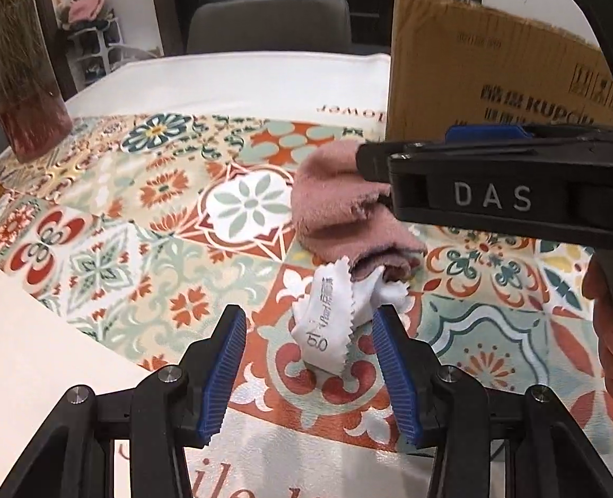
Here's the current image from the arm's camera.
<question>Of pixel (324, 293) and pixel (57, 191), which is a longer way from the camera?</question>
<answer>pixel (57, 191)</answer>
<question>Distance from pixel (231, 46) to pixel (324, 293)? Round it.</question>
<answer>0.66 m</answer>
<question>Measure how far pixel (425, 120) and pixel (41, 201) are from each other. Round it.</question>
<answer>0.41 m</answer>
